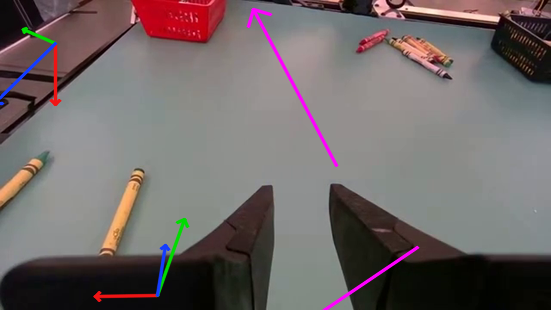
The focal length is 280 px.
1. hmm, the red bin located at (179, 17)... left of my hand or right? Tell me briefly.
In this image, the red bin located at (179, 17) sits on the gripper's left.
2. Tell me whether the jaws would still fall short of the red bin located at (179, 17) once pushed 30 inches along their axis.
No
